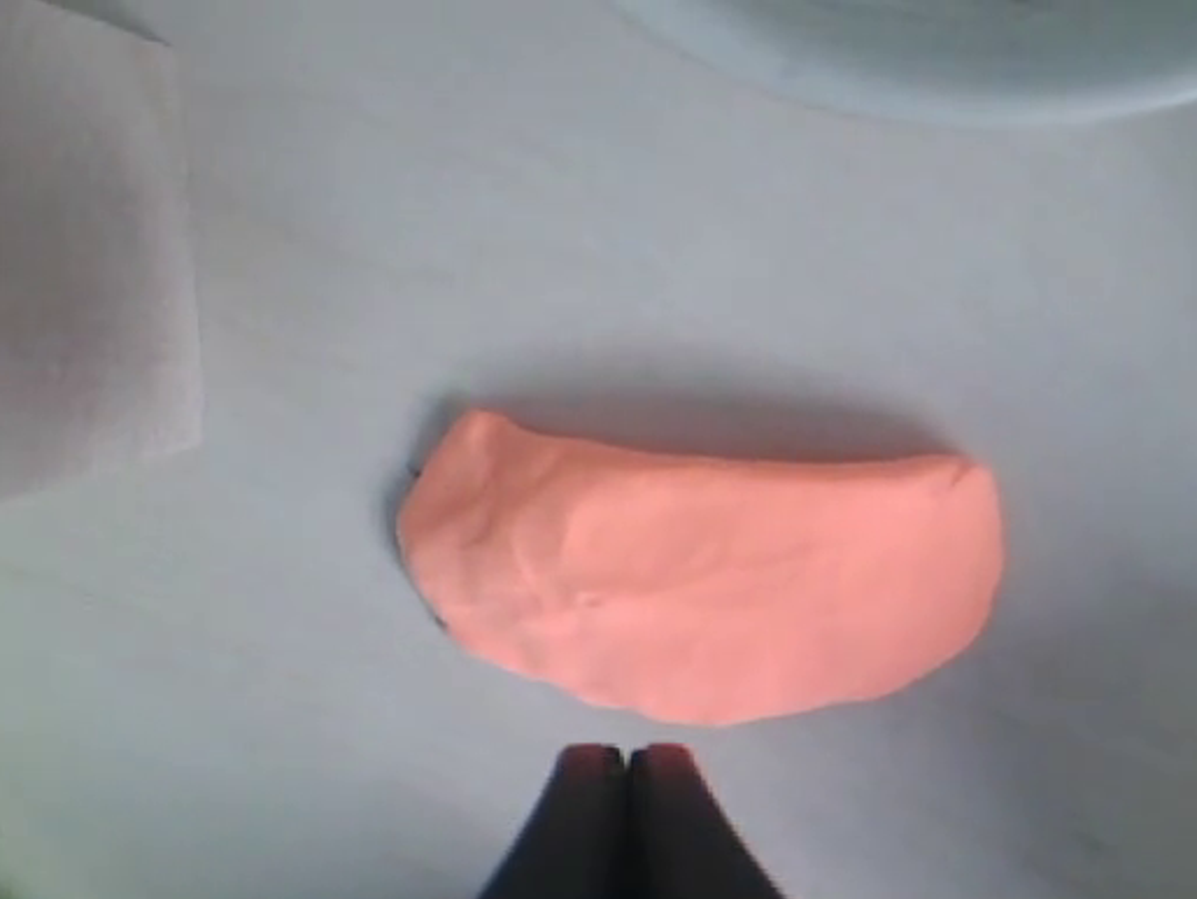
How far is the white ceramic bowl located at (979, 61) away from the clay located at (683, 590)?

approx. 8.2 cm

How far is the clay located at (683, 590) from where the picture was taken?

approx. 16.9 cm

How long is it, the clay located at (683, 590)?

approx. 8.9 cm

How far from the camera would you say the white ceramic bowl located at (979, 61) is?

approx. 11.4 cm

